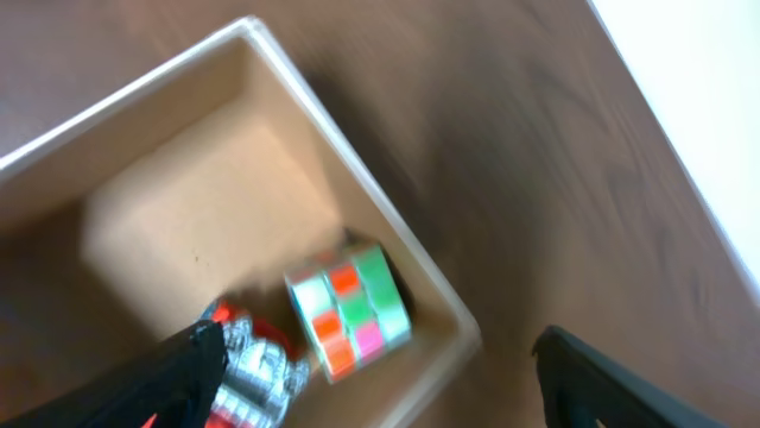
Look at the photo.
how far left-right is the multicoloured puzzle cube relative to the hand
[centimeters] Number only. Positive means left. +1.8
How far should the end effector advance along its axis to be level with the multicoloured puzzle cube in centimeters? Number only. 10.8
